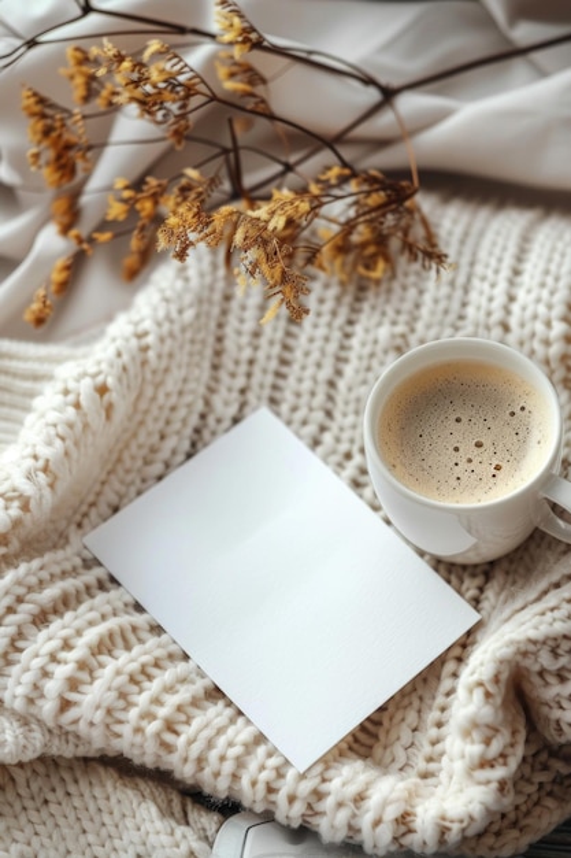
### How far are the blank white card near column 282, row 587 and the coffee foam near column 464, row 432 from each other, in centimetres? Round it.
11

### Does the coffee foam fit in 3 cm of space side to side?
Nope

### Is the blank white card's width under 6 cm?
Nope

